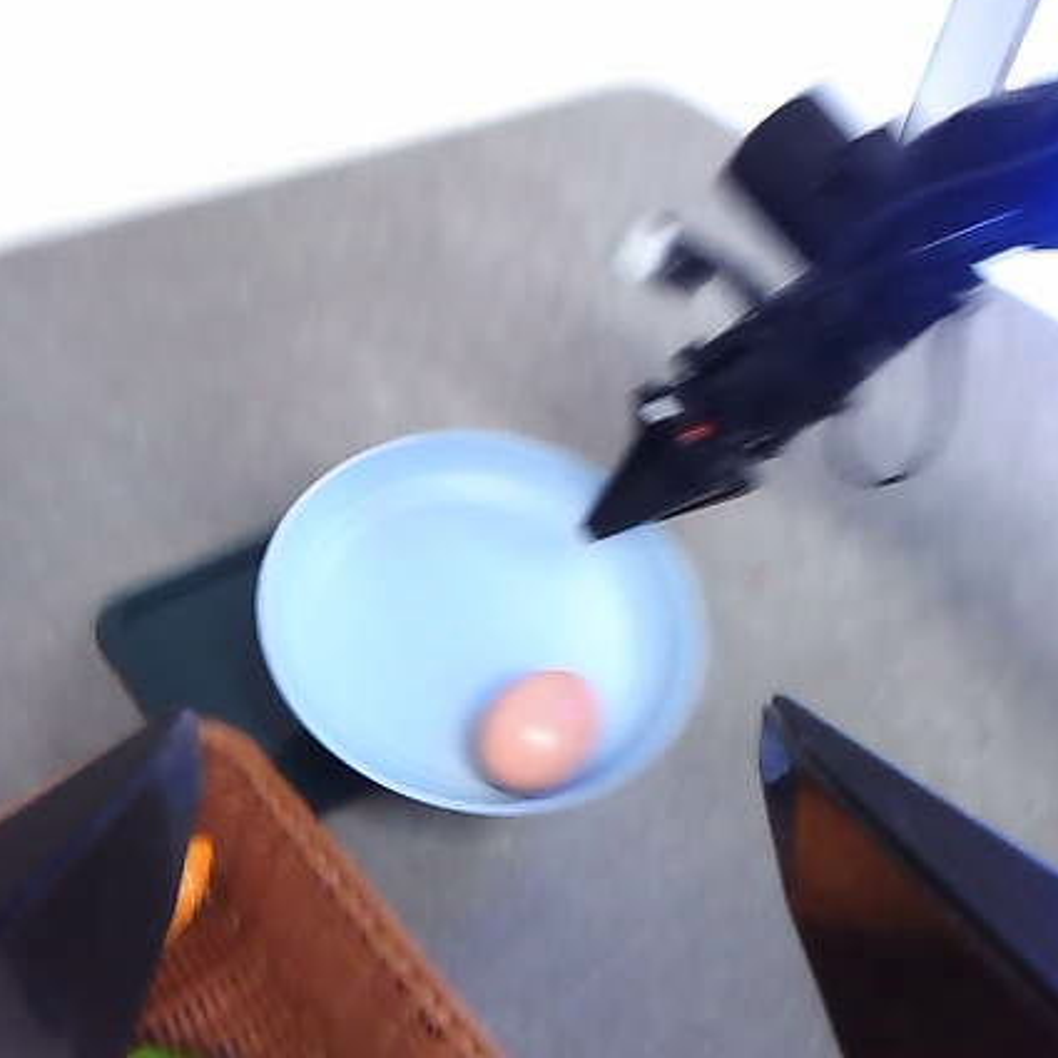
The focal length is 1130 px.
Looking at the picture, what's the actual width of the egg at 541,723?
A: 36 millimeters
B: 90 millimeters
C: 23 millimeters
D: 57 millimeters
D: 57 millimeters
